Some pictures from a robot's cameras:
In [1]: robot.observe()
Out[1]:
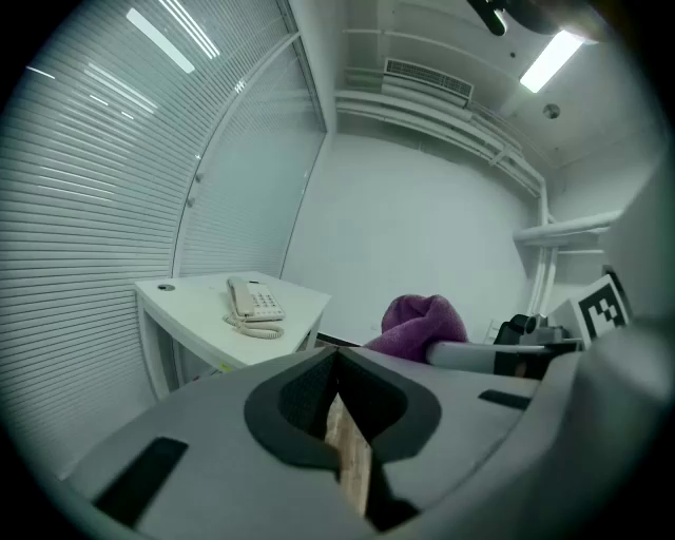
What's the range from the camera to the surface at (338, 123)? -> about 1.67m
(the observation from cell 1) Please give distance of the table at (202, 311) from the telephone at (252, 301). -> about 0.16m
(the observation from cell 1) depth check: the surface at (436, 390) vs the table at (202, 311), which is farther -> the table at (202, 311)
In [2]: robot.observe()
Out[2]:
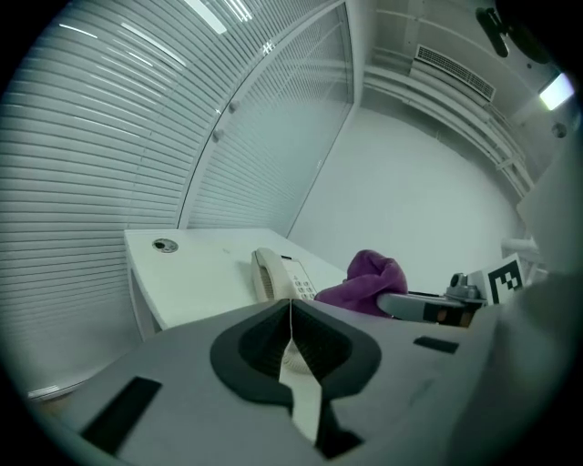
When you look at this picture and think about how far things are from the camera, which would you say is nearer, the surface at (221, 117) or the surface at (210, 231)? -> the surface at (221, 117)
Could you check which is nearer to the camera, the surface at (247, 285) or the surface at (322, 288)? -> the surface at (247, 285)
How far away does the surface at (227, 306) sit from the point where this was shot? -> about 0.23m
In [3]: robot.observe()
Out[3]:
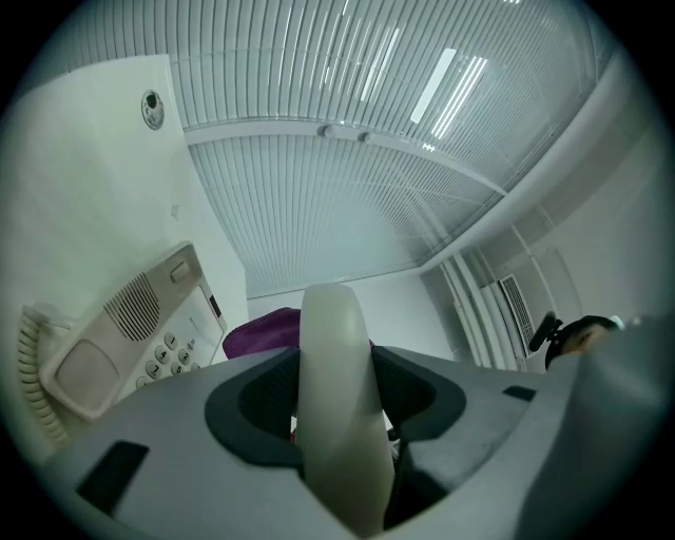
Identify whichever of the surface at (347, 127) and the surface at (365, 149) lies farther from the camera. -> the surface at (365, 149)
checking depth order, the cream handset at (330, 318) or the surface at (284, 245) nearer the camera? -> the cream handset at (330, 318)
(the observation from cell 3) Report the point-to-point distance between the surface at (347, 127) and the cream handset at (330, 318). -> about 0.44m
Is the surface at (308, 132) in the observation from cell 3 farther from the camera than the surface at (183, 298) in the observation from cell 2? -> yes
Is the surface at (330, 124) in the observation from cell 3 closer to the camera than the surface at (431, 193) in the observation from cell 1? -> yes
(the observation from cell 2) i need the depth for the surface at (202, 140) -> about 0.33m
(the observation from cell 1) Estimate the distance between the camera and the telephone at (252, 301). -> about 0.45m
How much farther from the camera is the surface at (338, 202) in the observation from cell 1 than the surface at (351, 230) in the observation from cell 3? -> 0.91m
